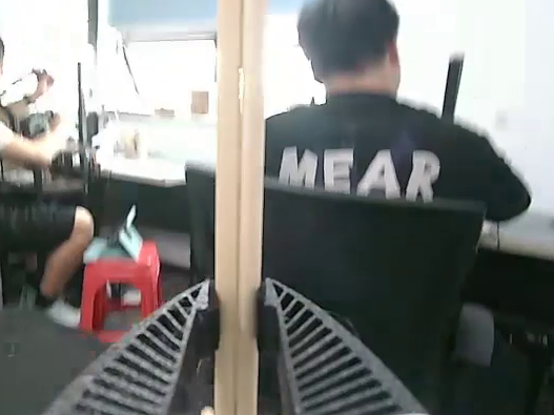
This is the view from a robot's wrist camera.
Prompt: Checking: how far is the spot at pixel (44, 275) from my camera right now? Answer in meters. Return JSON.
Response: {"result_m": 1.8}

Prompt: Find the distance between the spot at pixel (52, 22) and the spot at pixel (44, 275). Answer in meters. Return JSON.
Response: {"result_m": 1.7}

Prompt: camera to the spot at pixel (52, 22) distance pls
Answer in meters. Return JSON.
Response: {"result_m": 2.8}

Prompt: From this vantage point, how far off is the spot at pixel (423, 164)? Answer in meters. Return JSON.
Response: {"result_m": 0.7}

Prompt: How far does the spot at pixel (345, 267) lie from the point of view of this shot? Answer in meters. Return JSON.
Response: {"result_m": 0.6}

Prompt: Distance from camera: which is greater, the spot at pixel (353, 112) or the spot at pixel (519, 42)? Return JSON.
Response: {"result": "spot at pixel (519, 42)"}

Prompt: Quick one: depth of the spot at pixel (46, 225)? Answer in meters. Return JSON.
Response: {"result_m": 1.7}

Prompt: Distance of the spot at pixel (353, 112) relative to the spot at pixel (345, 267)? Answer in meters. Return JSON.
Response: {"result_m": 0.3}

